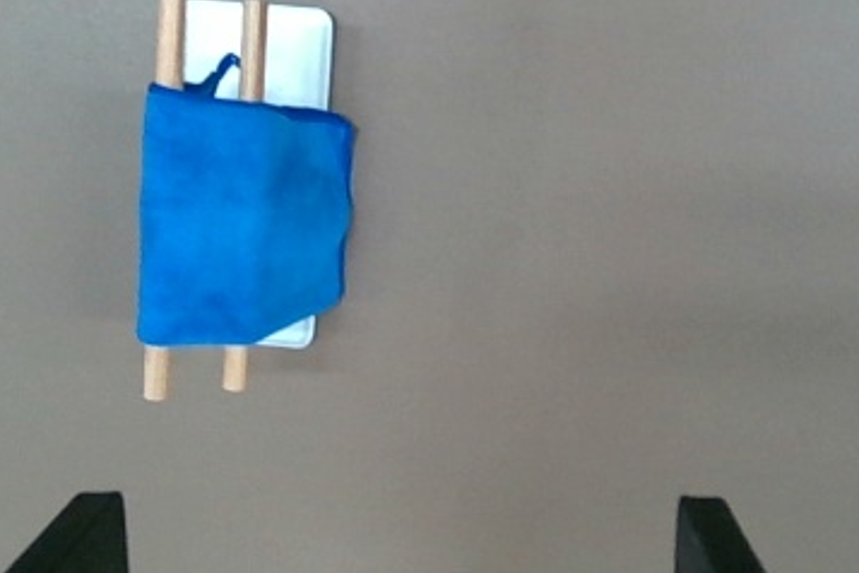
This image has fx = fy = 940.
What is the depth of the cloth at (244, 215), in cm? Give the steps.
Actual span ≈ 14.5 cm
Edge pixels: (238, 342), (251, 104)
Span in the image = √((251 - 238)² + (342 - 104)²) = 238 px
Depth = focal length · actual span / span in the image = 940 · 14.5 / 238 = 57.3 cm
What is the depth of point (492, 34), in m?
0.652
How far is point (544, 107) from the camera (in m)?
0.657
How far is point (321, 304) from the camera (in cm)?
63.9
